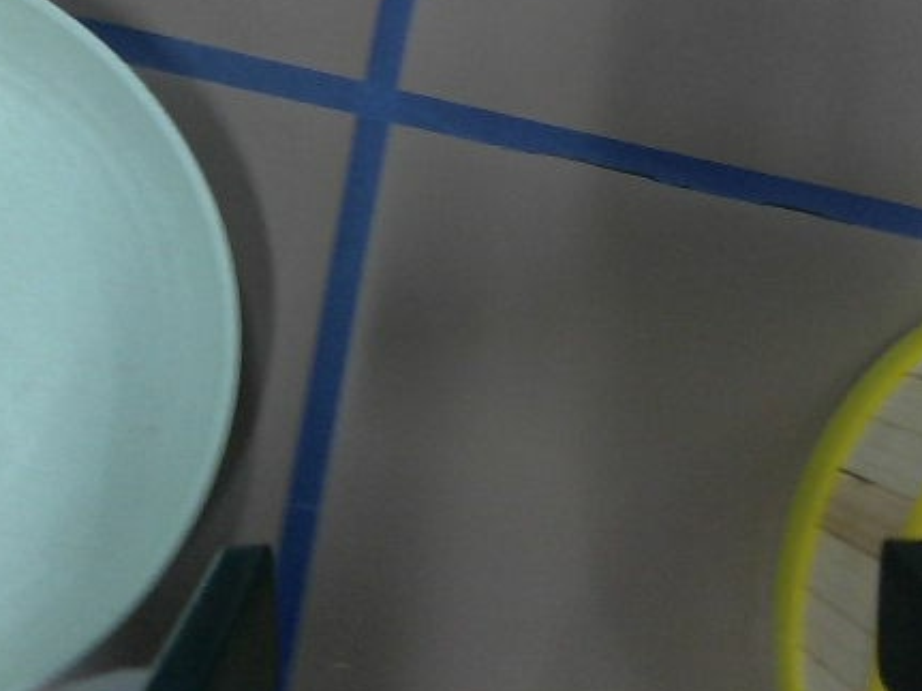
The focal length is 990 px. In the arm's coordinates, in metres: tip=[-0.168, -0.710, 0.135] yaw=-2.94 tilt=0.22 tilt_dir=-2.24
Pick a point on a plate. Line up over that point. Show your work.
Plate: pixel (24, 345)
Spot straight below the gripper: (459, 422)
Gap right in the image ≈ -0.118 m
Gap up in the image ≈ 0.026 m
Image right, in the arm's axes = (cos(yaw), sin(yaw)) = (cos(-2.94), sin(-2.94)) = (-0.980, -0.200)
Image up, in the arm's axes = (-sin(yaw), cos(yaw)) = (0.200, -0.980)
Move = gap right × image right + gap up × image up = -0.118 × (-0.980, -0.200) + 0.026 × (0.200, -0.980) = (0.121, -0.002) m
New position = tip + move = (-0.168, -0.710) + (0.121, -0.002) = (-0.047, -0.712) m
Distance to move = √(0.121² + (-0.002)²) = 0.121 m
Lined up before the move (within 0.02 m)? 0.121 ≥ 0.02, so no
